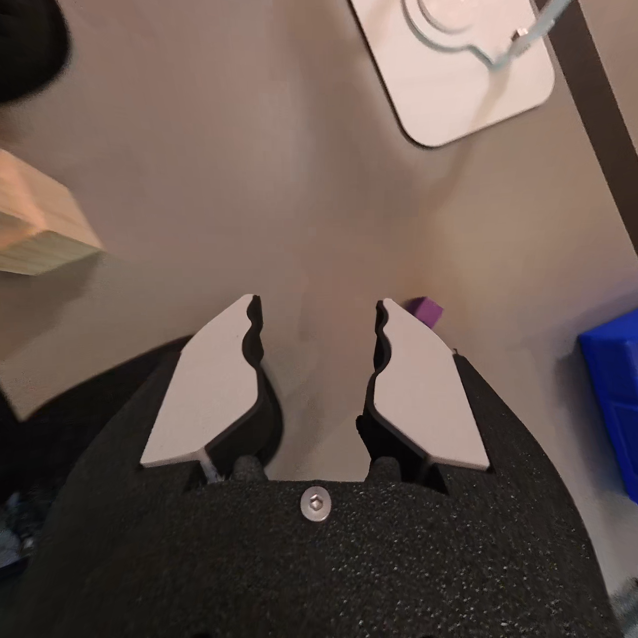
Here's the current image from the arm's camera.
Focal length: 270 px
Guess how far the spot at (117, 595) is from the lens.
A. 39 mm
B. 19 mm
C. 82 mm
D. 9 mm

A.

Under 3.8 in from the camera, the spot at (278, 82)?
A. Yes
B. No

B.

